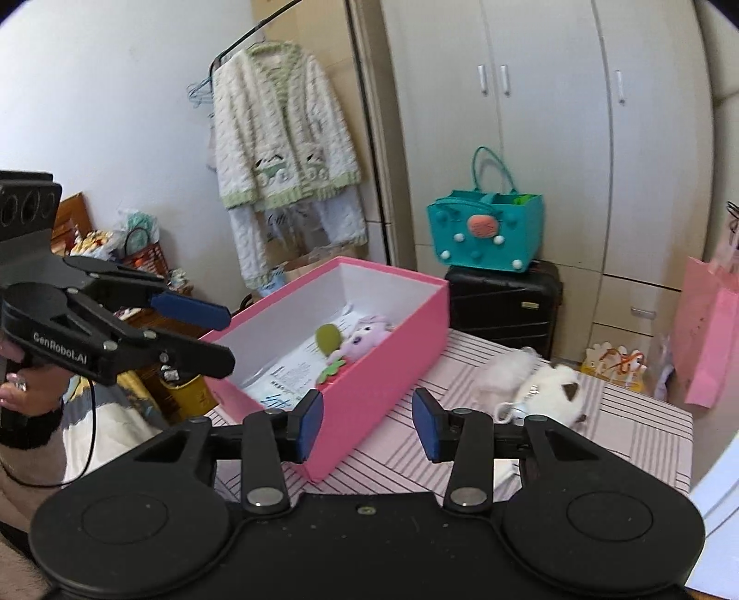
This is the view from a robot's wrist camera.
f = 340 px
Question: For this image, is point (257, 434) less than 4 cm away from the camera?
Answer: no

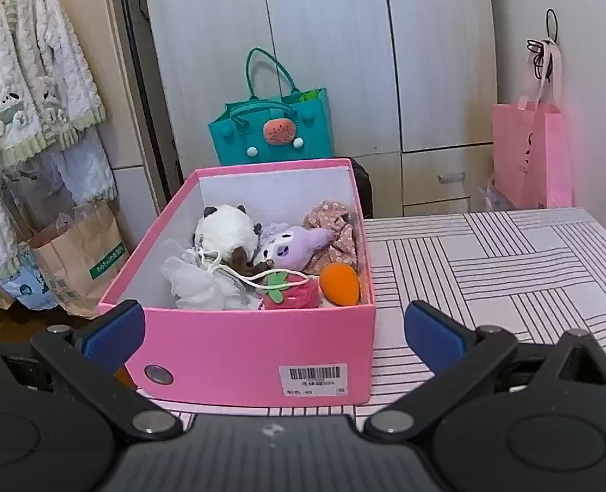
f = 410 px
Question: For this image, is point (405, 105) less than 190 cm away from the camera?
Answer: yes

